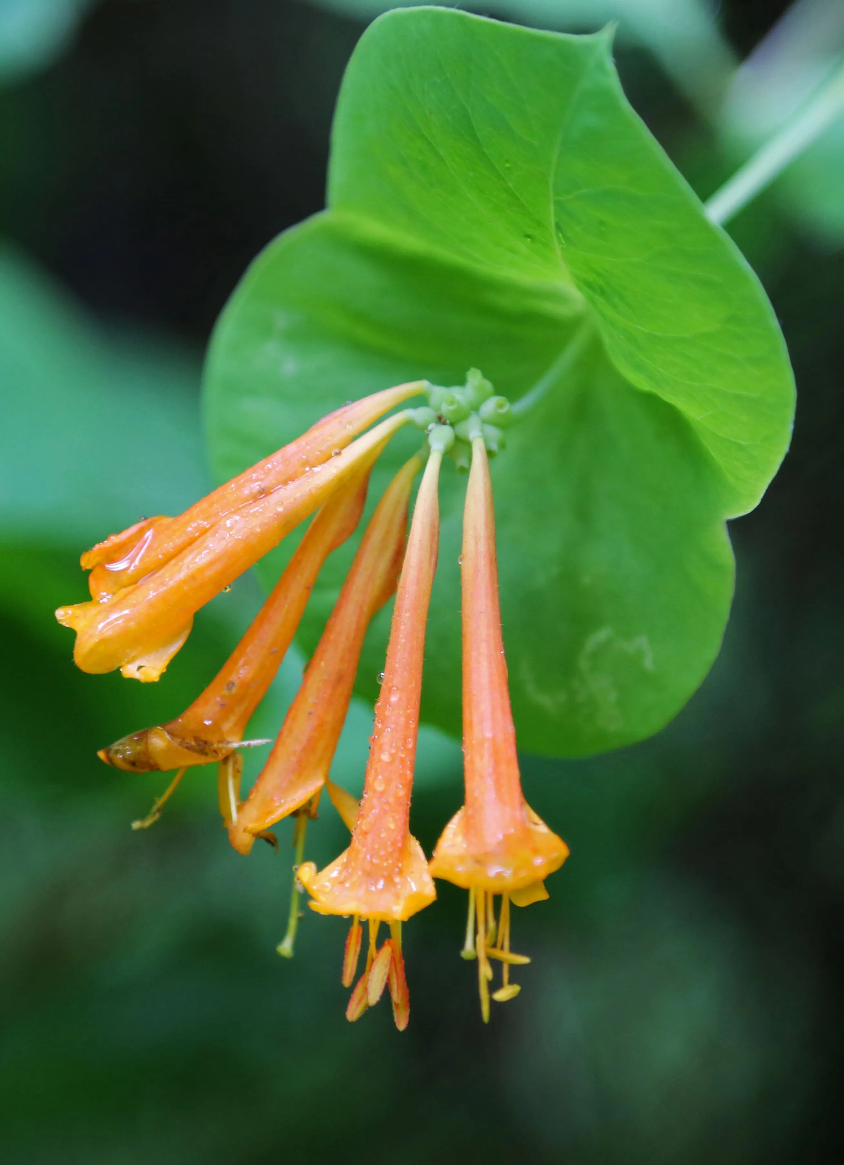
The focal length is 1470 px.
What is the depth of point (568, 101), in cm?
8.6
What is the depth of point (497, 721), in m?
0.090
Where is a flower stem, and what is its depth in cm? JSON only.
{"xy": [554, 371], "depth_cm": 11.9}
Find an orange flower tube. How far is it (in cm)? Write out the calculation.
Pixel: (387, 781)
Endpoints: (355, 1018), (434, 431)
Size in the image = √((434 - 355)² + (1018 - 431)²) = 592 px
Real size ≈ 3.6 cm
Distance = focal length · real size / size in the image = 1470 · 3.6 / 592 = 8.9 cm
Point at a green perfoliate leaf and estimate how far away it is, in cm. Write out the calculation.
Pixel: (527, 300)
Endpoints: (399, 14), (655, 731)
Size in the image = √((655 - 399)² + (731 - 14)²) = 761 px
Real size ≈ 5.8 cm
Distance = focal length · real size / size in the image = 1470 · 5.8 / 761 = 11.2 cm
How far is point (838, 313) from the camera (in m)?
0.156
